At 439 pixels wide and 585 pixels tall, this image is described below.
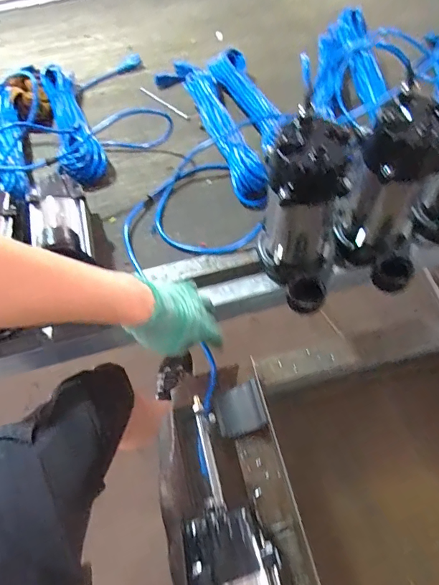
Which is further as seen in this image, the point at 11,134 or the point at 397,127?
the point at 11,134

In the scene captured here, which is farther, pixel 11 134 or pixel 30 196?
pixel 11 134

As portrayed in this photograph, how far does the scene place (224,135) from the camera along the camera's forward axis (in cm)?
74.4

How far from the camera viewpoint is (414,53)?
2.765 ft

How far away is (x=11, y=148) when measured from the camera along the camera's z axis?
0.780 m

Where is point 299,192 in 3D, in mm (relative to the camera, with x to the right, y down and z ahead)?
(96, -120, 490)

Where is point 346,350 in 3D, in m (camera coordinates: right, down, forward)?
(0.185, 0.084, 0.598)

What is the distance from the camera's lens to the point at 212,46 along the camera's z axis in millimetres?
1030

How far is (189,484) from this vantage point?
0.508 metres

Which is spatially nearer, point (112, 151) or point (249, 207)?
point (249, 207)

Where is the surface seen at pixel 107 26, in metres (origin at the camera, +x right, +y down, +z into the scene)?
(-0.300, -0.717, 1.101)

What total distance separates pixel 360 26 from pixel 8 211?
78.3 cm

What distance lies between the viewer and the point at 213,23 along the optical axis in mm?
1052

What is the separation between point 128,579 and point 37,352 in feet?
2.730

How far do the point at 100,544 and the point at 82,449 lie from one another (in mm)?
693

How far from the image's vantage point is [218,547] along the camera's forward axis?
400 mm

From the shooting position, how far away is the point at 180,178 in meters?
0.787

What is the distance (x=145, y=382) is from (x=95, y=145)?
2.337 feet

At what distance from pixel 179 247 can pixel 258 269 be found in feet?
0.461

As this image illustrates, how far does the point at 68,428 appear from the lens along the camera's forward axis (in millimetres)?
591

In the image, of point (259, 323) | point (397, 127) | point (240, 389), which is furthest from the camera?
point (259, 323)

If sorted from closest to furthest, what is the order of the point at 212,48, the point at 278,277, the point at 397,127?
the point at 397,127
the point at 278,277
the point at 212,48

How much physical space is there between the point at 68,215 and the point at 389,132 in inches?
18.85
